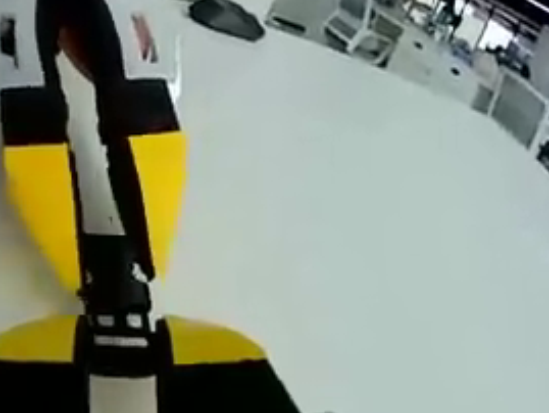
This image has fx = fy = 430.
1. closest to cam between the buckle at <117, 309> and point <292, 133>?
The buckle at <117, 309>
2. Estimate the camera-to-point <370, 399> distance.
16.6 centimeters
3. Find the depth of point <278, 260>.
20.6 centimeters
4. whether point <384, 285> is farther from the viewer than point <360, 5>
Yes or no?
No
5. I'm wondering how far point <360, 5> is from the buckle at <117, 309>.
355.4 centimeters
